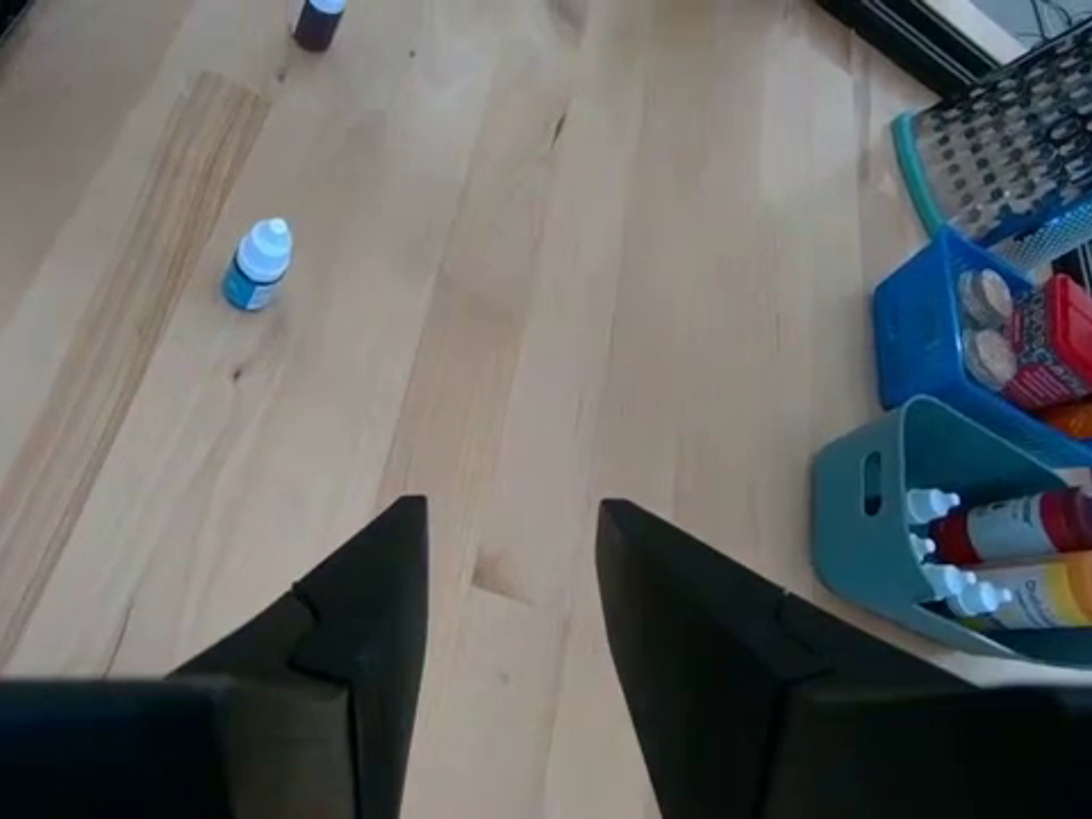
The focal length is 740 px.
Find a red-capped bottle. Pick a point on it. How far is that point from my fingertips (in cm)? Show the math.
Where the fingertips would meet: at (523, 530), depth ≈ 10.9 cm
Red-capped bottle: at (1059, 522), depth ≈ 37.0 cm
Forward = object depth - fingertip depth = 37.0 - 10.9 = 26.1 cm
Right of the fingertips ≈ 29.6 cm
Down from the fingertips ≈ 4.1 cm
Distance = √(forward² + right² + down²) = √(26.1² + 29.6² + 4.1²) = 39.7 cm
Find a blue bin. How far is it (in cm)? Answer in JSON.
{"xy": [917, 303], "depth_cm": 44.2}
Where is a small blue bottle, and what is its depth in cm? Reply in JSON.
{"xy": [260, 262], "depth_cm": 25.7}
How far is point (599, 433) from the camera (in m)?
0.344
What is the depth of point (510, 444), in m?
0.320
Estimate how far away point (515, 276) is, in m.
0.352
